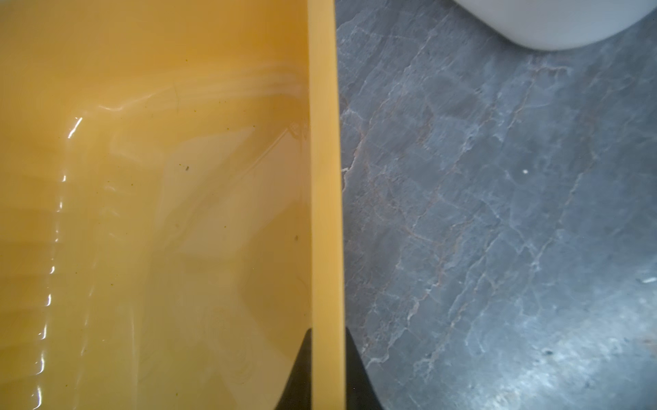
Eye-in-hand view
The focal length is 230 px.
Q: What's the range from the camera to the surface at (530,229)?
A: 12.9cm.
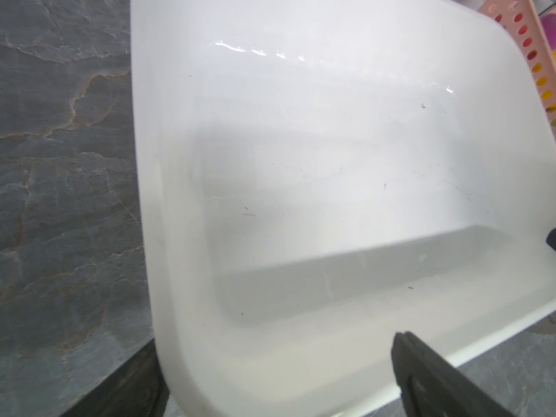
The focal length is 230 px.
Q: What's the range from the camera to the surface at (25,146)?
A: 13.7cm.
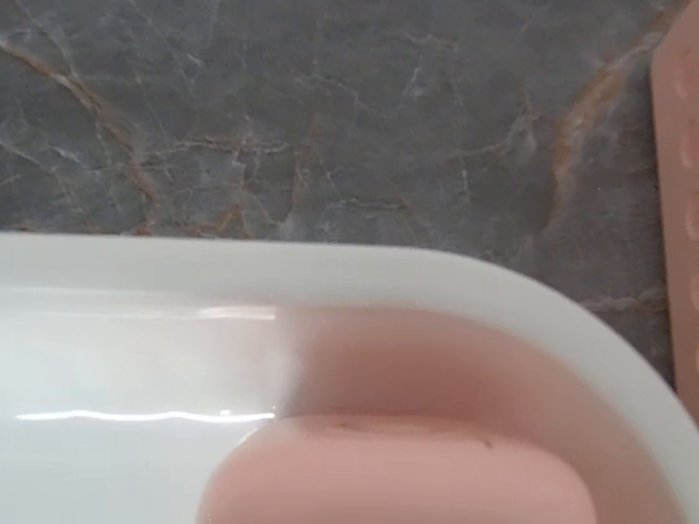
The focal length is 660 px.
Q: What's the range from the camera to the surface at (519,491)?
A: 7.7cm.
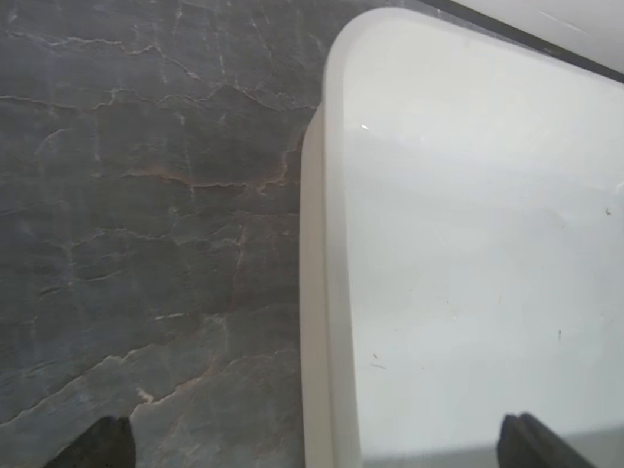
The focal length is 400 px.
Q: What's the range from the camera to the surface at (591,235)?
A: 28.8cm.
